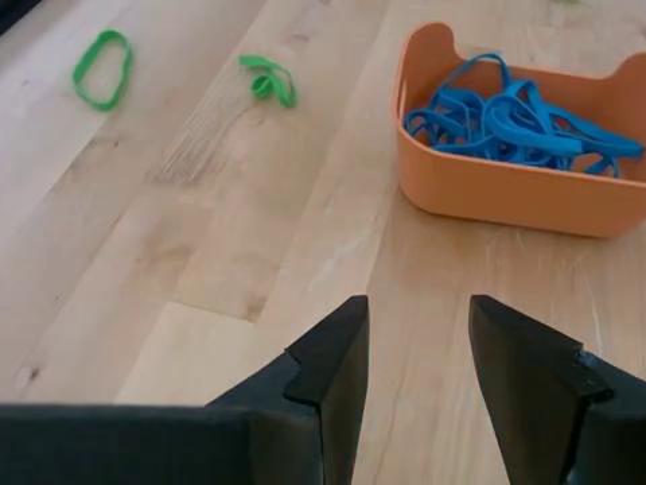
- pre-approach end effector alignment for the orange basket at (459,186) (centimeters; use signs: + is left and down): [-2.8, -1.0]
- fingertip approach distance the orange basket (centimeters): 11.6
